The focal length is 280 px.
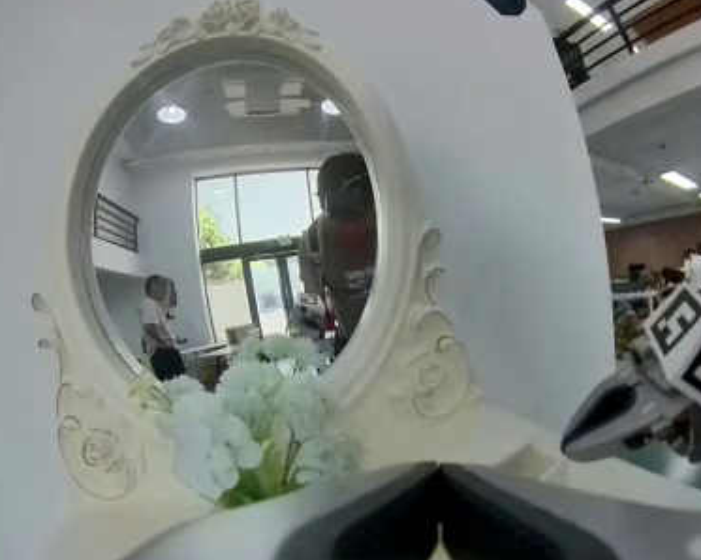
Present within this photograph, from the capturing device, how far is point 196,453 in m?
0.149

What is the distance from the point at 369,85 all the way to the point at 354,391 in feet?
1.577

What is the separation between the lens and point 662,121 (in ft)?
5.510

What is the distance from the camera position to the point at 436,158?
492mm

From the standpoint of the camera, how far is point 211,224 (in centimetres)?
44.6

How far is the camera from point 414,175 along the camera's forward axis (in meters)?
0.435

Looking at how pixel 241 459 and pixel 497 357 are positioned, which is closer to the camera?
pixel 241 459

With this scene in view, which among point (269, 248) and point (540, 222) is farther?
point (540, 222)

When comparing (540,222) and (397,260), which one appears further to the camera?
(540,222)

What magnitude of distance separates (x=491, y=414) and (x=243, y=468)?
1.379 feet

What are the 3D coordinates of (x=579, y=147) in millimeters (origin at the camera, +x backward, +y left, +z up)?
(-615, -620, 416)

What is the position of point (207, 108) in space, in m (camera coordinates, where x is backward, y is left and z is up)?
(-0.437, 0.242, 0.279)

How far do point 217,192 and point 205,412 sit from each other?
37.9 centimetres

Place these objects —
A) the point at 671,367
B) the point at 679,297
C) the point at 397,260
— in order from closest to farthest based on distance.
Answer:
the point at 671,367
the point at 679,297
the point at 397,260

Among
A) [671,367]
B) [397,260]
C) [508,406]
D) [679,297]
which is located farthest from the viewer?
[508,406]

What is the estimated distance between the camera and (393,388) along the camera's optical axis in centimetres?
40.6

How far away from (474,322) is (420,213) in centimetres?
22.6

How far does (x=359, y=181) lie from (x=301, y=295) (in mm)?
201

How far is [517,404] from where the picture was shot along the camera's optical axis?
495mm

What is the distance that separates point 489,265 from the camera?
1.642 ft

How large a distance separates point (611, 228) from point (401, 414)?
5.741 m

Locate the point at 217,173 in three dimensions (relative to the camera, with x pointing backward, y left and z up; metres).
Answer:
(-0.448, 0.214, 0.168)

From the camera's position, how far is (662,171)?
2.632 metres
